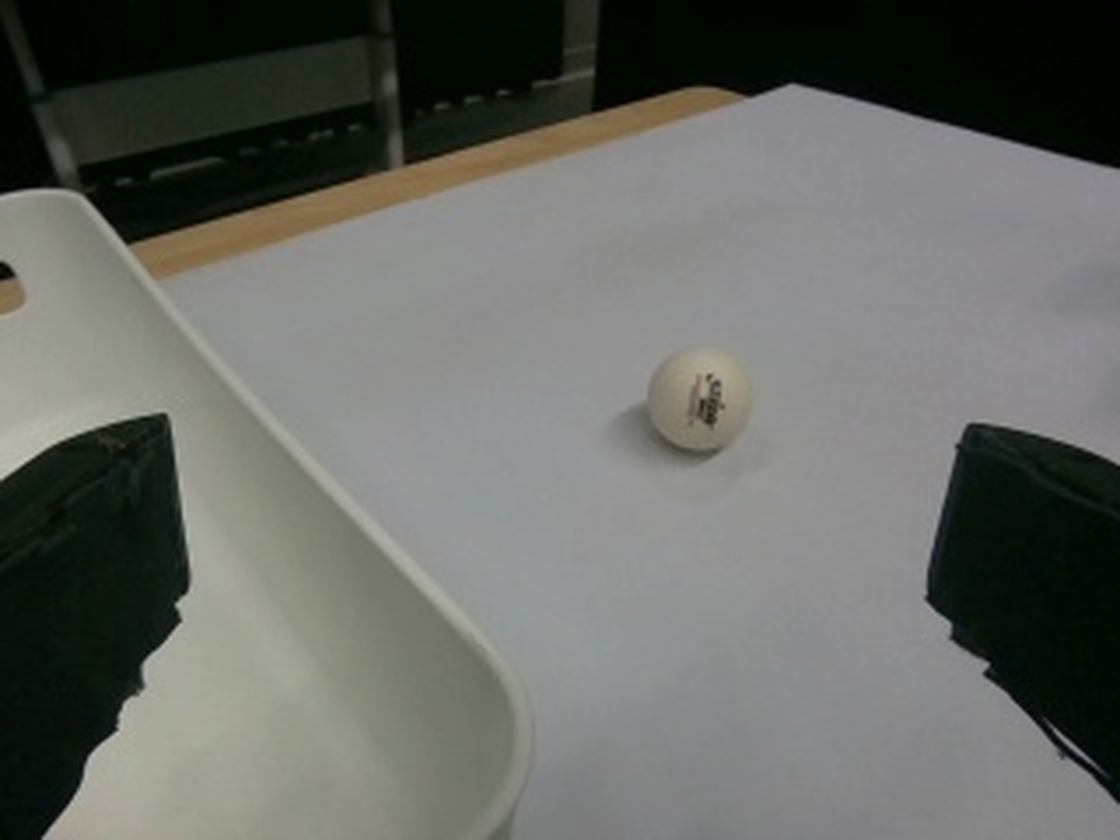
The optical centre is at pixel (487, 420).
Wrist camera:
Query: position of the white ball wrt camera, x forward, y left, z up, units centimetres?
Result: (27.8, -7.9, 0.7)
